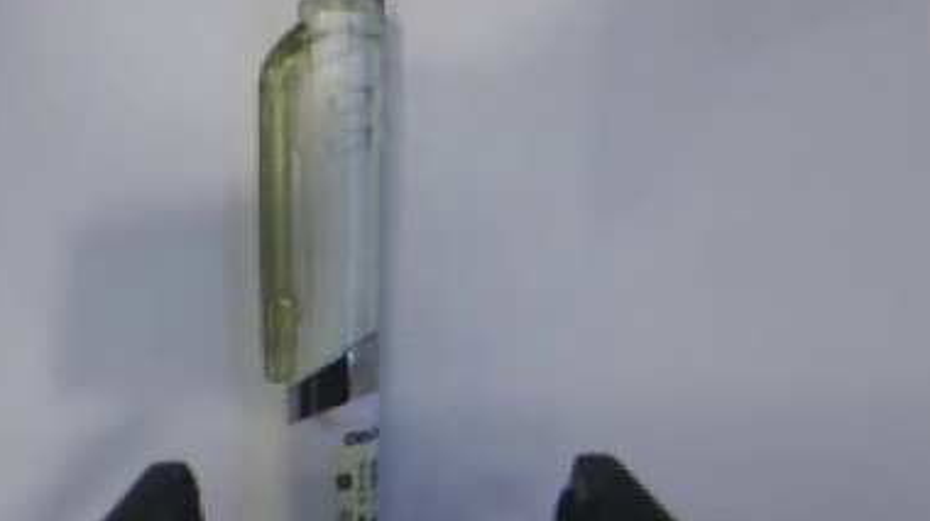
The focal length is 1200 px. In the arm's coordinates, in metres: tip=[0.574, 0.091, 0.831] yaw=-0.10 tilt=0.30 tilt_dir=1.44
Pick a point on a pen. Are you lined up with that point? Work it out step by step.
Pen: pixel (338, 414)
Going straight down, the gripper lands at: (365, 418)
Offset right in the image ≈ -0.003 m
Offset up in the image ≈ 0.001 m
Image right, in the arm's axes = (cos(yaw), sin(yaw)) = (cos(-0.10), sin(-0.10)) = (0.995, -0.100)
Image up, in the arm's axes = (-sin(yaw), cos(yaw)) = (0.100, 0.995)
Move = offset right × image right + offset up × image up = -0.003 × (0.995, -0.100) + 0.001 × (0.100, 0.995) = (-0.003, 0.001) m
Target = tip + move = (0.574, 0.091) + (-0.003, 0.001) = (0.571, 0.092) m
Distance to move = √((-0.003)² + 0.001²) = 0.003 m
Lined up (within 0.02 m)? 0.003 < 0.02, so yes
